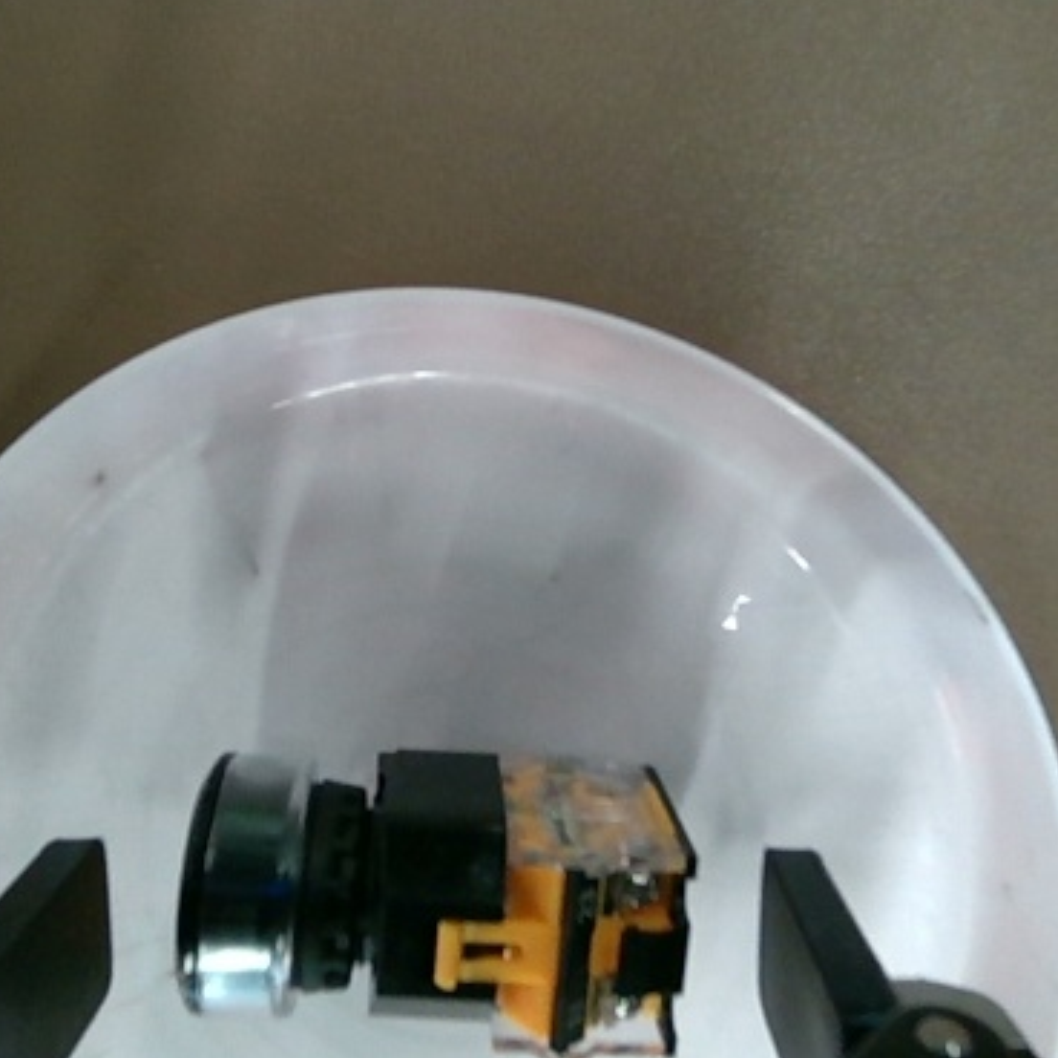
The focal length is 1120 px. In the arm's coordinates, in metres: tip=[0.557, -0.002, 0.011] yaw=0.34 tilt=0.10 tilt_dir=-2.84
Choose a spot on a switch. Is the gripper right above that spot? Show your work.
Switch: pixel (441, 907)
Going straight down, the gripper lands at: (445, 875)
Gap right in the picture ~ 0.003 m
Gap up in the picture ~ 0.005 m, ignoring height (the point only appears below the landing spot because of the viewpoint)
Picture right, in the arm's axes = (cos(yaw), sin(yaw)) = (cos(0.34), sin(0.34)) = (0.943, 0.333)
Picture up, in the arm's axes = (-sin(yaw), cos(yaw)) = (-0.333, 0.943)
Move = gap right * picture right + gap up * picture up = 0.003 * (0.943, 0.333) + 0.005 * (-0.333, 0.943) = (0.001, 0.006) m
New position = tip + move = (0.557, -0.002) + (0.001, 0.006) = (0.558, 0.004) m
Distance to move = sqrt(0.001**2 + 0.006**2) = 0.006 m
Lined up (within 0.02 m)? 0.006 < 0.02, so yes
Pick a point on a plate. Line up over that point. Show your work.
Plate: pixel (452, 524)
Going straight down, the gripper lands at: (445, 875)
Gap right in the picture ~ 0.001 m
Gap up in the picture ~ 0.050 m
Picture right, in the arm's axes = (cos(yaw), sin(yaw)) = (cos(0.34), sin(0.34)) = (0.943, 0.333)
Picture up, in the arm's axes = (-sin(yaw), cos(yaw)) = (-0.333, 0.943)
Move = gap right * picture right + gap up * picture up = 0.001 * (0.943, 0.333) + 0.050 * (-0.333, 0.943) = (-0.016, 0.047) m
New position = tip + move = (0.557, -0.002) + (-0.016, 0.047) = (0.541, 0.045) m
Distance to move = sqrt((-0.016)**2 + 0.047**2) = 0.050 m
Lined up already (within 0.02 m)? 0.050 >= 0.02, so no
